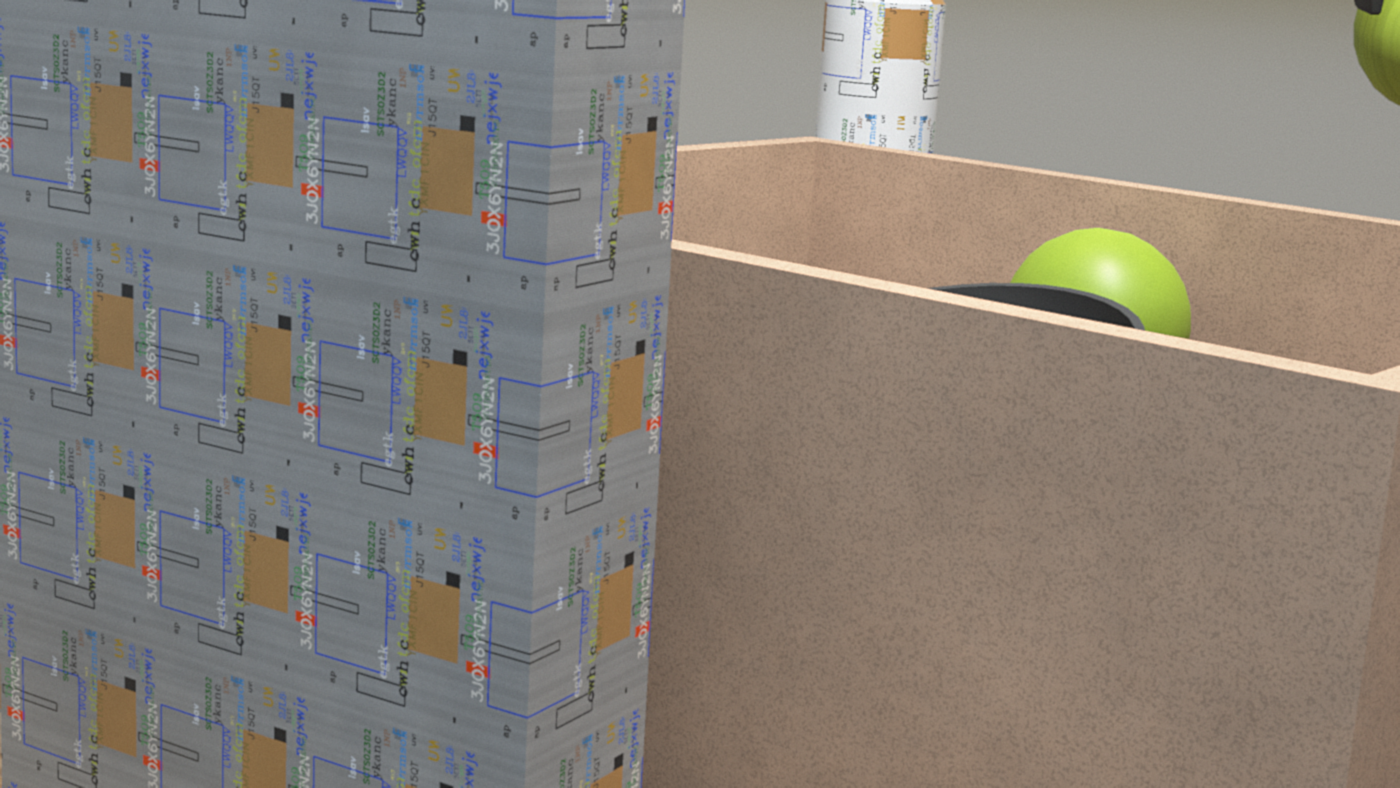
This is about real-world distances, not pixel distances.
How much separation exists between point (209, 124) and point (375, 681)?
6.05 inches

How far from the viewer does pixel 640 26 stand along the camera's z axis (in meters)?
0.500

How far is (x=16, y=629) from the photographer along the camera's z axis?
1.995 feet

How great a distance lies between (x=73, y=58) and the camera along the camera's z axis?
554 mm

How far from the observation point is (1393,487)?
1.536 feet

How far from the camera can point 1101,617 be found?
521mm

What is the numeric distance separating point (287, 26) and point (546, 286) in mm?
100

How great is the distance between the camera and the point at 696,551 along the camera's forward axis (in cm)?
60.9

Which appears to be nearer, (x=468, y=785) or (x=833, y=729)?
(x=468, y=785)

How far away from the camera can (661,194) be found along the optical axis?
522 millimetres

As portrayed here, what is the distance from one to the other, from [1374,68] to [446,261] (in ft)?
1.705

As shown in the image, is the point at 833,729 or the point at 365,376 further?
the point at 833,729

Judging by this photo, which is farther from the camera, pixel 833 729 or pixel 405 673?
pixel 833 729

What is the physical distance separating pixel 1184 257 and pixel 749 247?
194 millimetres

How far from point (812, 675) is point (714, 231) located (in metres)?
0.326

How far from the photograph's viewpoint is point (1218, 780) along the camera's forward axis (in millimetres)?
505

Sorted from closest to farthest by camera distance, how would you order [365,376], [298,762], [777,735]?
[365,376]
[298,762]
[777,735]

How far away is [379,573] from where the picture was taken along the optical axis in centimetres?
52.7

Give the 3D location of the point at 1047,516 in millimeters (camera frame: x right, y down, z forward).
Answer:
(91, 32, 527)

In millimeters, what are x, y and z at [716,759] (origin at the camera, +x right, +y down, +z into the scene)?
(5, 112, 616)

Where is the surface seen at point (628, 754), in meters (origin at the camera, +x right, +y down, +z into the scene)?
(-0.020, 0.099, 0.556)

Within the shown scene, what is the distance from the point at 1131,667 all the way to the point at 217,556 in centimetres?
24.9

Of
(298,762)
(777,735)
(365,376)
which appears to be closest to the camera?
(365,376)
